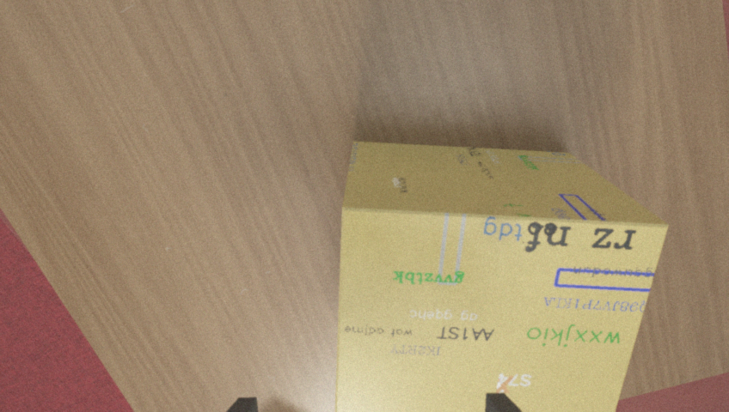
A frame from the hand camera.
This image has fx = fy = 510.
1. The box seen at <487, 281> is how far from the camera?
169 mm or so.
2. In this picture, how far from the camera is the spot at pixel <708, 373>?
290 mm, roughly.
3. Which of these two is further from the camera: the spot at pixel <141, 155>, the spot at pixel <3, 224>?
The spot at pixel <3, 224> is further away.
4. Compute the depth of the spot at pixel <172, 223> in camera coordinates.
Approximately 263 mm.
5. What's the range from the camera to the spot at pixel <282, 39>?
Maybe 229 mm.
